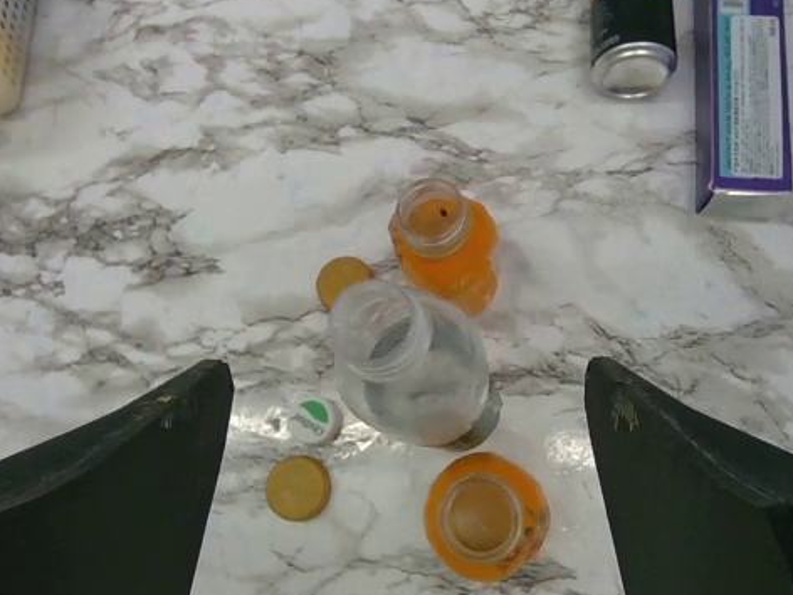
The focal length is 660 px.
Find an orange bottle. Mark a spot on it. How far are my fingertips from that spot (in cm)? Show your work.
Where the fingertips would meet: pixel (405, 375), depth ≈ 14.9 cm
Orange bottle: pixel (486, 506), depth ≈ 30.4 cm
Ahead = object depth − fingertip depth = 30.4 − 14.9 = 15.5 cm
Right of the fingertips ≈ 3.1 cm
Down from the fingertips ≈ 8.1 cm
Straight-line distance = √(ahead² + right² + down²) = √(15.5² + 3.1² + 8.1²) = 17.8 cm
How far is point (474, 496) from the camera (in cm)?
30.7
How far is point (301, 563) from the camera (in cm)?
40.4
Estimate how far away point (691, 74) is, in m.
0.47
